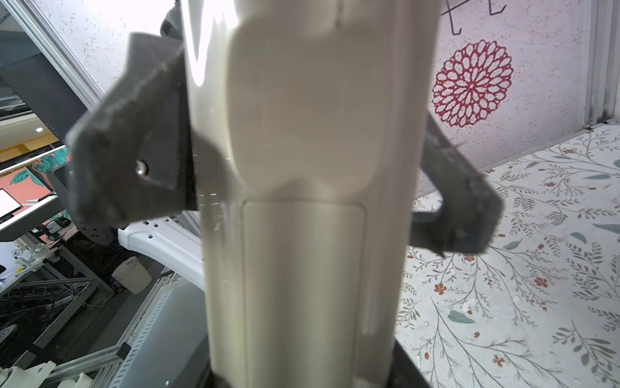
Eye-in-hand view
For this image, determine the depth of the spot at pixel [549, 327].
Maybe 31.7 centimeters.
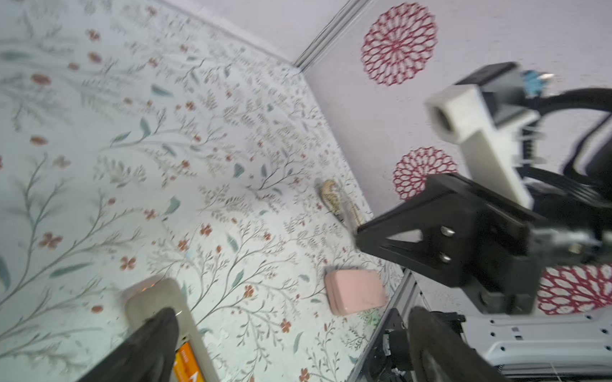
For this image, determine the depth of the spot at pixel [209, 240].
Maybe 31.3 centimeters.
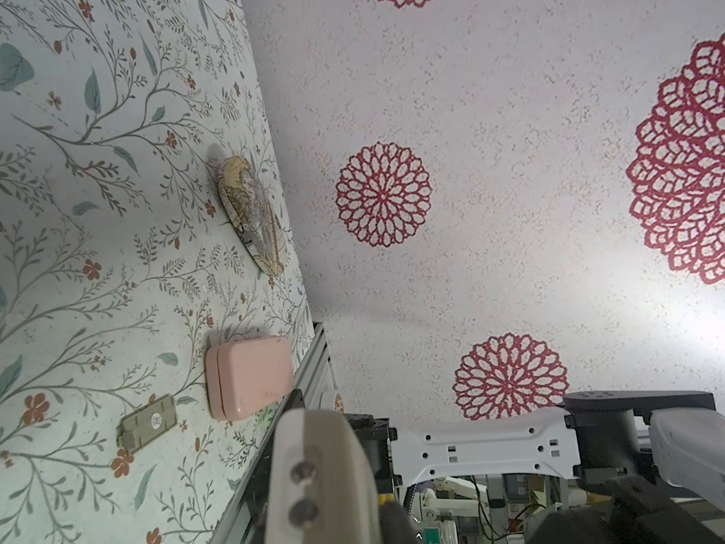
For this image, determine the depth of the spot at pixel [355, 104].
Maybe 68.8 centimeters.
